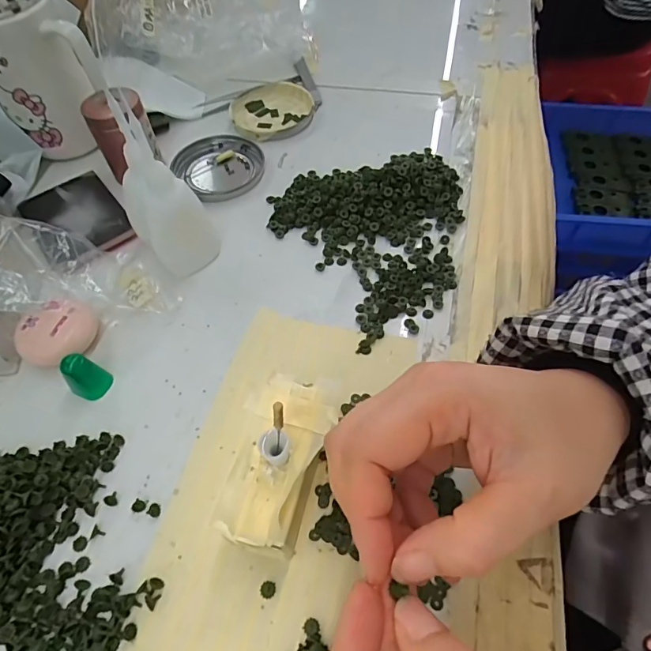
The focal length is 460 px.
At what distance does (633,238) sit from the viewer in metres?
0.809

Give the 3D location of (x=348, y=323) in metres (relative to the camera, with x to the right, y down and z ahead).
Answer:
(0.015, -0.001, 0.308)

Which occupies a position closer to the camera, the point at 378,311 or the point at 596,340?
the point at 596,340

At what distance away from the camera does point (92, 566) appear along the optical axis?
0.757ft

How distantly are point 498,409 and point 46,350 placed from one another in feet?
0.870

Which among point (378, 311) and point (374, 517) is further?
point (378, 311)

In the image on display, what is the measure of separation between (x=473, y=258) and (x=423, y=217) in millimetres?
54

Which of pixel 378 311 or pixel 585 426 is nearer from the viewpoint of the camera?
pixel 585 426

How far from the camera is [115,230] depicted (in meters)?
0.356

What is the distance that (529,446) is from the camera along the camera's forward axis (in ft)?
0.538

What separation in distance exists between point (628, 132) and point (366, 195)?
0.950 m

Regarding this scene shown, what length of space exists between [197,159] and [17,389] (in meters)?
0.240

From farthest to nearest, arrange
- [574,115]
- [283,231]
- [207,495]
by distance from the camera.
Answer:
[574,115]
[283,231]
[207,495]

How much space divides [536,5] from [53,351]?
67.5 cm

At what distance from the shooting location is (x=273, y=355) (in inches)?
11.56

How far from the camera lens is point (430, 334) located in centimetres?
29.9

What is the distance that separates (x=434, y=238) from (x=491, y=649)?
25.3 cm

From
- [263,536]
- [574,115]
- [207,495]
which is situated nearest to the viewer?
[263,536]

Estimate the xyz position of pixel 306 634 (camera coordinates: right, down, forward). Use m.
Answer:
(-0.009, 0.141, 0.209)

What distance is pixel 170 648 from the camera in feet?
0.691

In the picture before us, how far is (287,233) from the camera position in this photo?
1.169ft

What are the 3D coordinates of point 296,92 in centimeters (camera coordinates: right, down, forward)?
(-2.9, -23.3, 45.9)

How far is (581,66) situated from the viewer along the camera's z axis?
108.1cm
